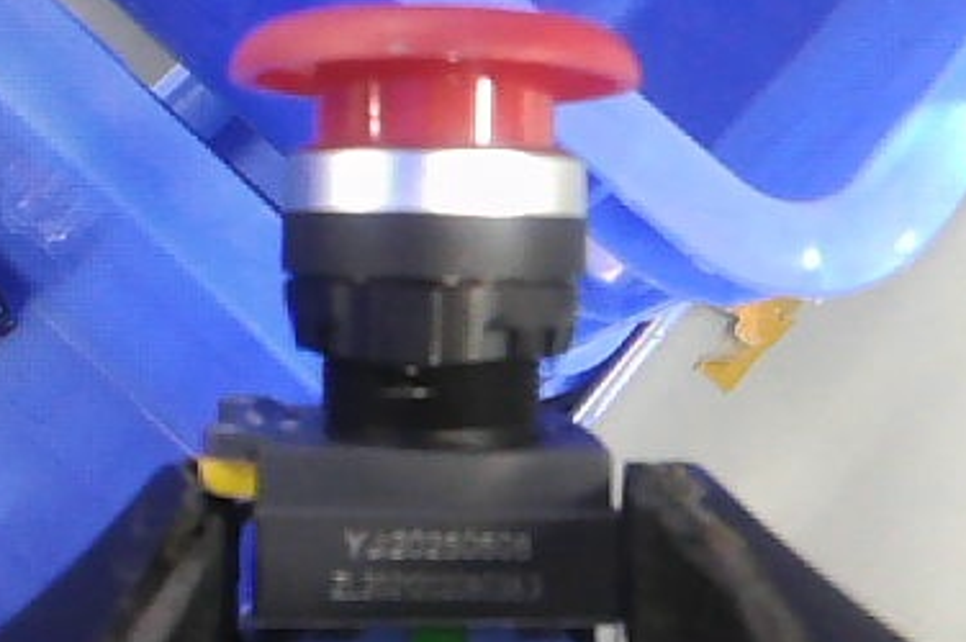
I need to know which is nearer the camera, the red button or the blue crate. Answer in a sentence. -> The red button is closest.
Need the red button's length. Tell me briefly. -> Roughly 3.5 cm at its longest.
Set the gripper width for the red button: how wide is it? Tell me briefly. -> Maybe 1.1 cm.
